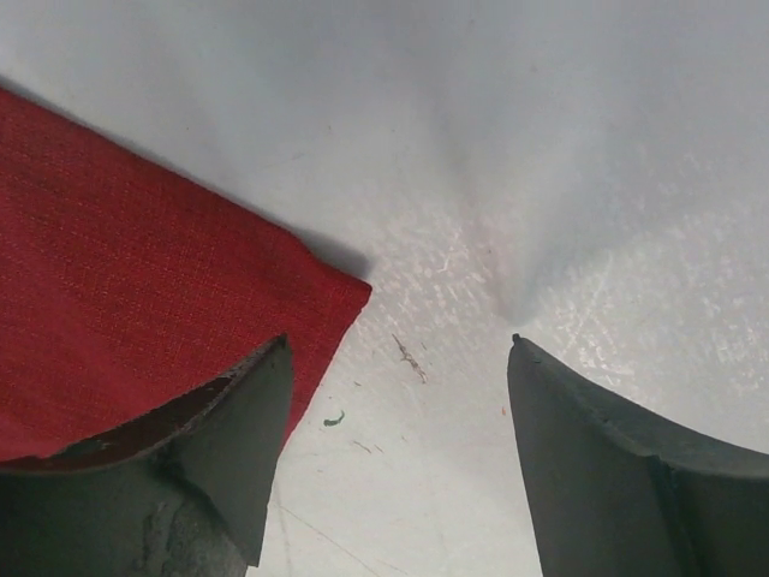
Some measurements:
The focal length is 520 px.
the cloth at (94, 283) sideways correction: left 10 cm
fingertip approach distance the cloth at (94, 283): 2 cm
